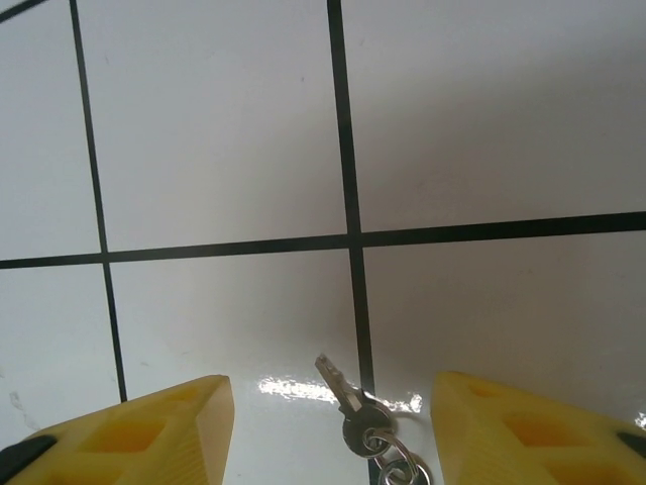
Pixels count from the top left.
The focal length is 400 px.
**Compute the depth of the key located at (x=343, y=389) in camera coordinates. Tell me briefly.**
The camera sees the key located at (x=343, y=389) at a depth of 4.5 inches.

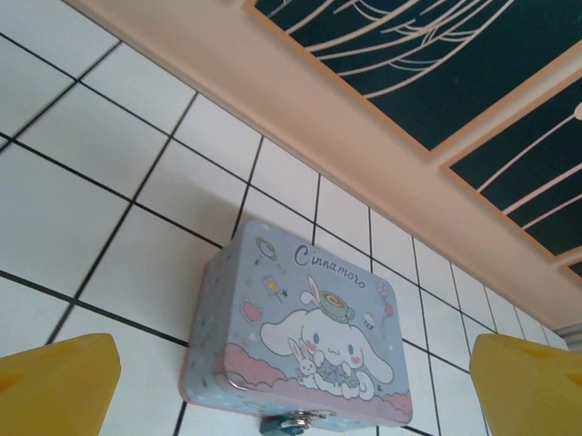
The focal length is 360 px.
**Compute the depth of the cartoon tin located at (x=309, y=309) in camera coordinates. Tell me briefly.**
The camera sees the cartoon tin located at (x=309, y=309) at a depth of 10.9 inches.

